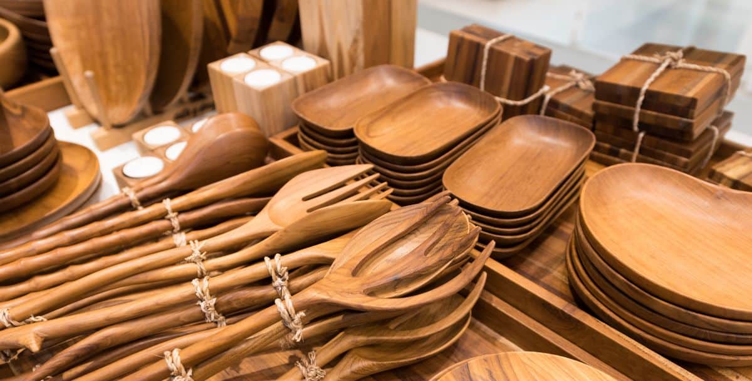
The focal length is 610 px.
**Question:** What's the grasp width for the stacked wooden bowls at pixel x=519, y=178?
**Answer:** 10.9 cm, roughly.

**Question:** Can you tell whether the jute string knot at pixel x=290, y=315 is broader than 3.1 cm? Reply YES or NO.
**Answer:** NO

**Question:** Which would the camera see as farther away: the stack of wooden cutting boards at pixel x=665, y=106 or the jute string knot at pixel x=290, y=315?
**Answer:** The stack of wooden cutting boards.

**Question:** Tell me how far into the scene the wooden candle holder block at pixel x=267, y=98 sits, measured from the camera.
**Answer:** Approximately 69.9 cm.

